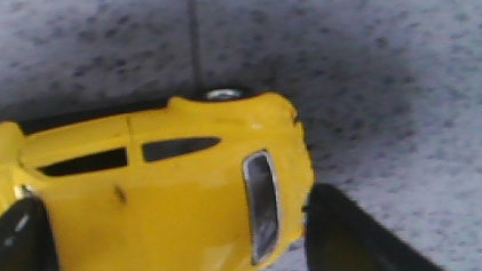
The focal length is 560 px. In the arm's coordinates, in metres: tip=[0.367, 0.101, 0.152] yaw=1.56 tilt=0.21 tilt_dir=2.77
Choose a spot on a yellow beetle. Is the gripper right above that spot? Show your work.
Yellow beetle: pixel (172, 201)
Spot straight below the gripper: (184, 235)
Error right in the picture ≈ -0.003 m
Error up in the picture ≈ 0.008 m
Picture right, in the arm's axes = (cos(yaw), sin(yaw)) = (cos(1.56), sin(1.56)) = (0.011, 1.000)
Picture up, in the arm's axes = (-sin(yaw), cos(yaw)) = (-1.000, 0.011)
Move = error right * picture right + error up * picture up = -0.003 * (0.011, 1.000) + 0.008 * (-1.000, 0.011) = (-0.008, -0.003) m
Target = tip + move = (0.367, 0.101) + (-0.008, -0.003) = (0.359, 0.098) m
Length of the move = sqrt((-0.008)^2 + (-0.003)^2) = 0.009 m
Lined up (within 0.02 m)? 0.009 < 0.02, so yes
